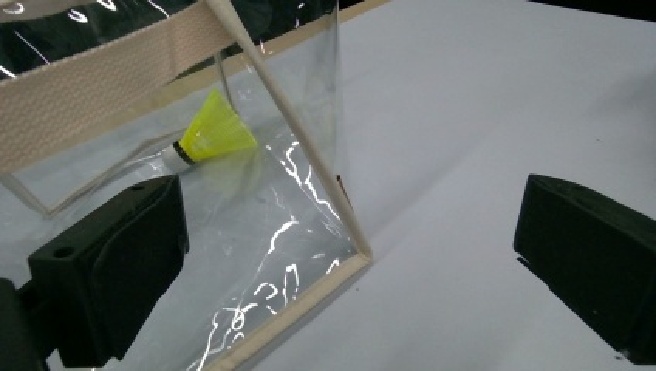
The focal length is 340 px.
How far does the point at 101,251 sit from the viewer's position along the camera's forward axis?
0.198 ft

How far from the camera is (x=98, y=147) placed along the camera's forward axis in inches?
14.20

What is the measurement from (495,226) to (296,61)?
32.7cm

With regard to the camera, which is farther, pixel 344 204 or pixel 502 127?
pixel 502 127

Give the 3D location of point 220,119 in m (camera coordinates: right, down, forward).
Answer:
(-0.100, -0.061, 0.312)

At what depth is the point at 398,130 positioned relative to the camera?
32.9 centimetres

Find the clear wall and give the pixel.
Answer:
(297,189)

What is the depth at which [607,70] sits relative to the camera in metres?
0.370

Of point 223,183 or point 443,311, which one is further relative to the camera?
point 223,183

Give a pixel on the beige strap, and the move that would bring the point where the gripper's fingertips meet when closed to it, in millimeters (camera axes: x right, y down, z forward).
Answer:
[99,93], offset (-101, -44, 20)

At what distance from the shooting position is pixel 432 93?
368 millimetres

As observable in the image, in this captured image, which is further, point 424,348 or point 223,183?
point 223,183

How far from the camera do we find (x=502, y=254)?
8.97 inches

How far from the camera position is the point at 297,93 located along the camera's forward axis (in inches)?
15.41

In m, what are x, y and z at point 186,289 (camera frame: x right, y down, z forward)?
(-0.098, 0.072, 0.231)

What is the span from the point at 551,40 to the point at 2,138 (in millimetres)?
533

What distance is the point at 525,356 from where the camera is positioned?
0.603 ft

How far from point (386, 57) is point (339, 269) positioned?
1.021ft

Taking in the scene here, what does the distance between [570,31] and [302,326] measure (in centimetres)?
50.1
